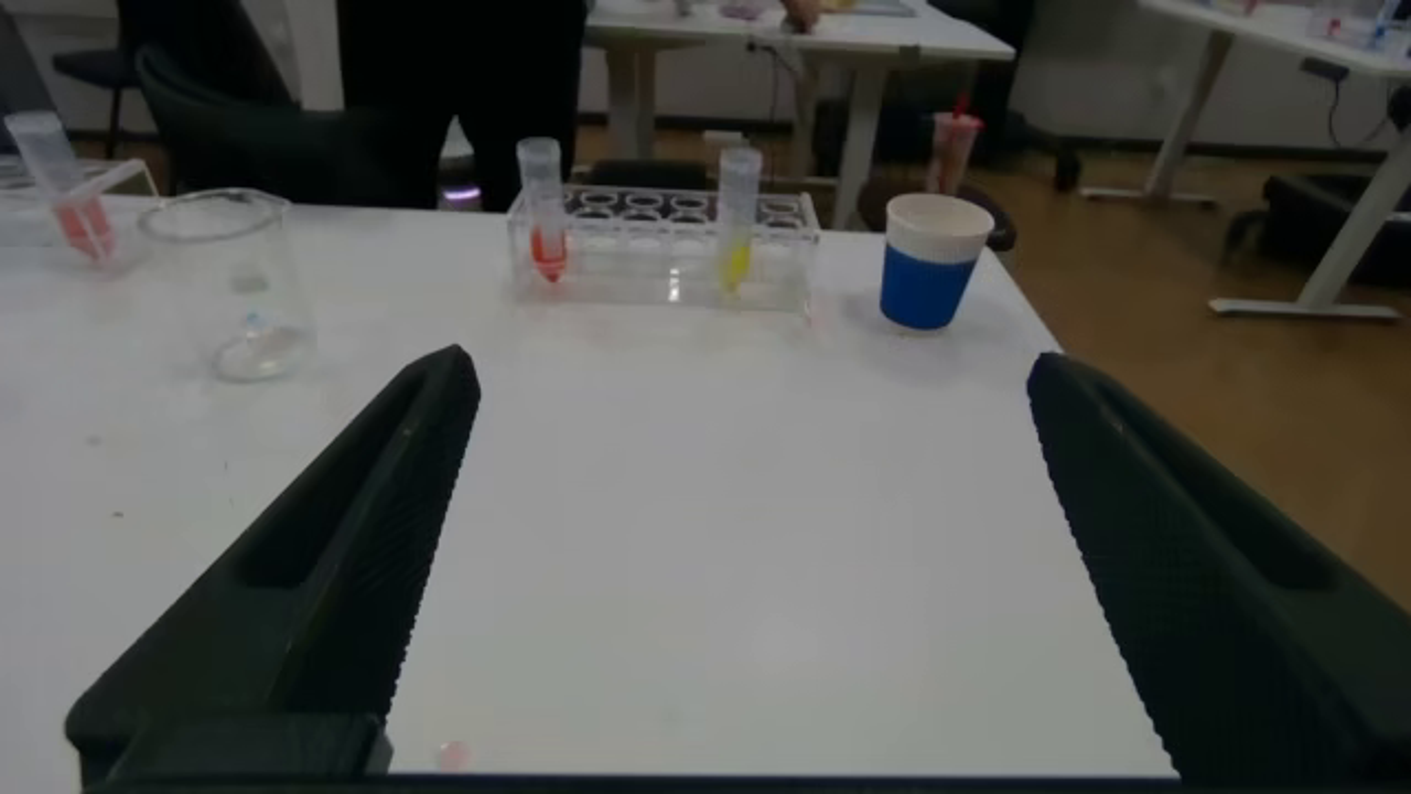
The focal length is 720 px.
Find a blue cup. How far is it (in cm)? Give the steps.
Location: (938, 223)
Edge pixels: (932, 330), (941, 196)
Size in pixels = √((941 - 932)² + (330 - 196)²) = 134 px
Real size ≈ 10.6 cm
Distance = focal length · real size / size in pixels = 720 · 10.6 / 134 = 57.0 cm
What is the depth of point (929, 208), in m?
0.564
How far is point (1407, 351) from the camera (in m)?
2.003
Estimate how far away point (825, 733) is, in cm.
30.7
